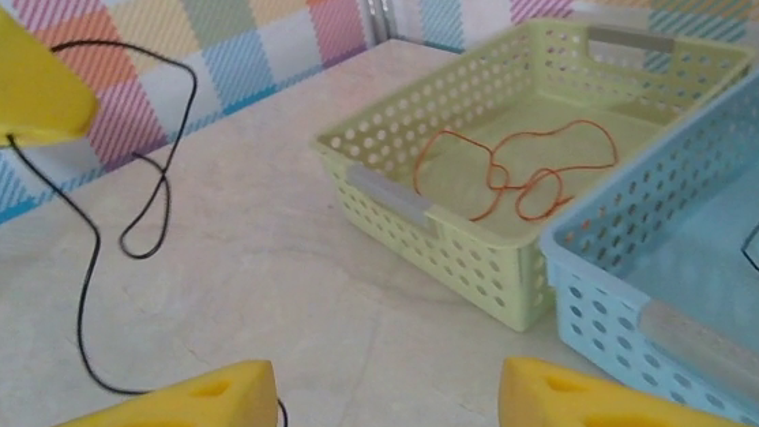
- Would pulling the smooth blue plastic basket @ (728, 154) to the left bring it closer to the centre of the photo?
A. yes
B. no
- A
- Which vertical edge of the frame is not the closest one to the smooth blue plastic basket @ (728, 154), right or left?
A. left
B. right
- A
